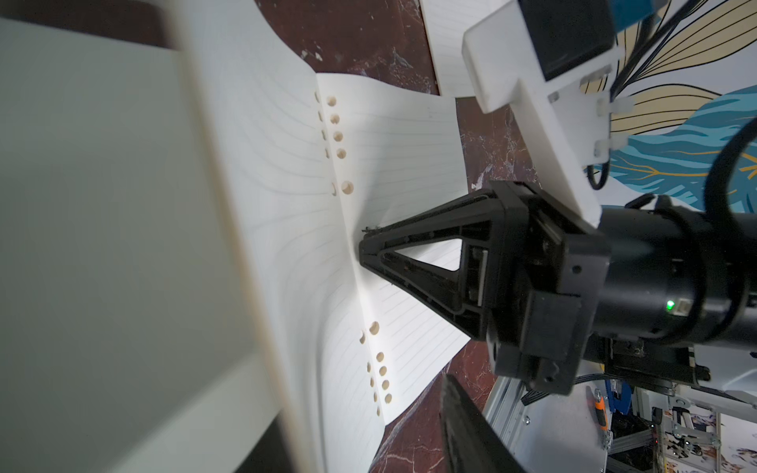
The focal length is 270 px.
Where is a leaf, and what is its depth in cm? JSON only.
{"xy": [666, 104], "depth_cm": 44.0}
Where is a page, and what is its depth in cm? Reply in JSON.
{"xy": [392, 129], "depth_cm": 19.6}
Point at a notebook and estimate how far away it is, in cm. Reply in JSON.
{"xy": [337, 153], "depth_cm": 16.6}
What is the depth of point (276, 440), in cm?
6.6
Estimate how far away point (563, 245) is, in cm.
9.0
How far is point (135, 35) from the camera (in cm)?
10.1
